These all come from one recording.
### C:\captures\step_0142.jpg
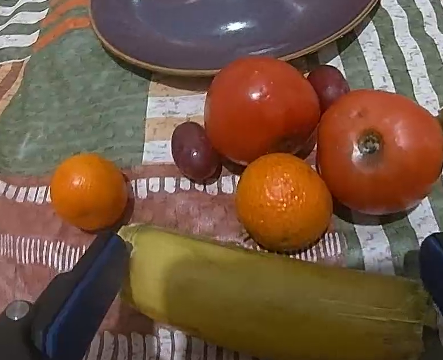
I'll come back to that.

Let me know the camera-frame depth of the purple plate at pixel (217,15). 19.2 centimetres.
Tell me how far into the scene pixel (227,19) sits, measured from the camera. 18.9 centimetres.
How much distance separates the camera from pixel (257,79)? Roughly 12.8 centimetres from the viewpoint.
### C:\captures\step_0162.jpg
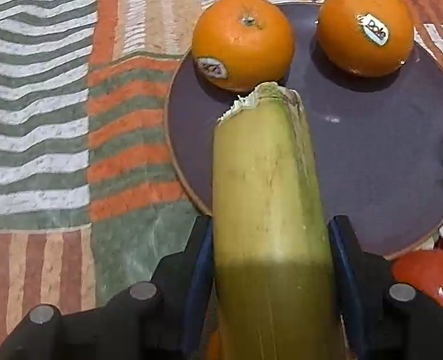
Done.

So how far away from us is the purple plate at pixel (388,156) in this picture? Close to 19.8 centimetres.
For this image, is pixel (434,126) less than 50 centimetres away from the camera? yes
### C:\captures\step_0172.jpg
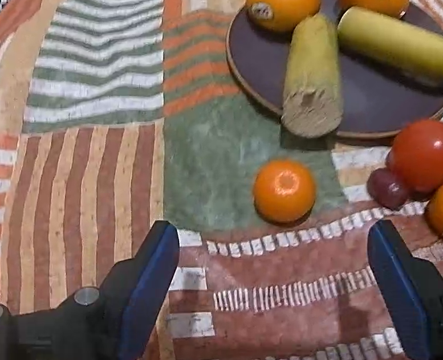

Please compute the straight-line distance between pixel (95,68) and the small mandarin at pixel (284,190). Around 20.9 centimetres.
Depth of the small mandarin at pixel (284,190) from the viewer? About 18.3 centimetres from the camera.
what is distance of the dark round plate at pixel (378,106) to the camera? The depth is 22.9 centimetres.
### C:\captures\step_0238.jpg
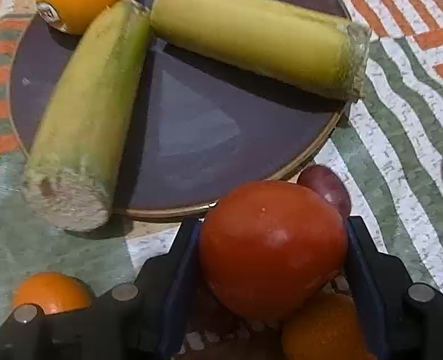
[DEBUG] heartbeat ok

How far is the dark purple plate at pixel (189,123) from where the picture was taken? 16.5 centimetres from the camera.
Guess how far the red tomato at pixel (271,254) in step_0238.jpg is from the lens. 9.4 centimetres.
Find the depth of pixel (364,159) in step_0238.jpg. Pixel (364,159) in step_0238.jpg sits about 15.0 centimetres away.
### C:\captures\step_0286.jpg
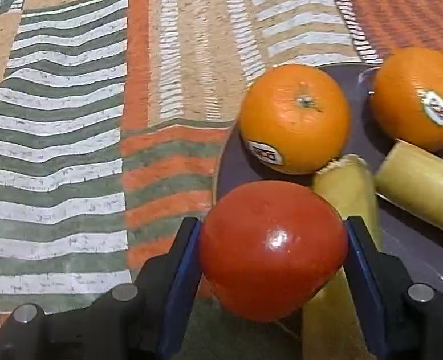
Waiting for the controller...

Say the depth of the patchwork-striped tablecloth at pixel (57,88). The depth is 26.2 centimetres.
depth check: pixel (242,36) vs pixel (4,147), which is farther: Pixel (242,36) is more distant.
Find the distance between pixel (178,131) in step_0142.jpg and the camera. That's 15.5 centimetres.
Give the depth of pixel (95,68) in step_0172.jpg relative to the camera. It's about 29.0 centimetres away.
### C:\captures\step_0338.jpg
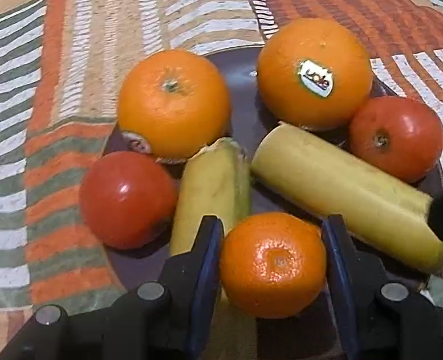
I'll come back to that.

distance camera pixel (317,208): 16.0 centimetres or so.
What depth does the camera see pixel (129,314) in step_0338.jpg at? The camera is 7.6 centimetres from pixel (129,314) in step_0338.jpg.
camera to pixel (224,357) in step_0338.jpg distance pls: It's 11.2 centimetres away.
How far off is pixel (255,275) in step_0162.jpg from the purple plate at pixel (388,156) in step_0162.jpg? That's roughly 14.7 centimetres.
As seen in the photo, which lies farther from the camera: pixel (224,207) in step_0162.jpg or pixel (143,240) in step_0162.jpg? Pixel (143,240) in step_0162.jpg is further away.
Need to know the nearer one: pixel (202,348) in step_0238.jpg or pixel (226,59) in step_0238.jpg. That's pixel (202,348) in step_0238.jpg.
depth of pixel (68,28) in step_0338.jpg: Maybe 27.9 centimetres.
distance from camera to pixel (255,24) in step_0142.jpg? Pixel (255,24) in step_0142.jpg sits about 18.4 centimetres away.
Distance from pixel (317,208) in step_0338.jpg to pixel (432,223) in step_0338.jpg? Around 7.4 centimetres.
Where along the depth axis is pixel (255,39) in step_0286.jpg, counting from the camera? Looks like 27.8 centimetres.
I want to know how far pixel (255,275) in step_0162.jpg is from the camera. The camera is 9.2 centimetres from pixel (255,275) in step_0162.jpg.
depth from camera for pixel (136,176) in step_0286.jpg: Close to 21.6 centimetres.
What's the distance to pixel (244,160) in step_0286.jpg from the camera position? Roughly 20.3 centimetres from the viewpoint.
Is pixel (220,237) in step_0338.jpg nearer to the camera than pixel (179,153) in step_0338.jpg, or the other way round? Pixel (220,237) in step_0338.jpg is closer to the camera.
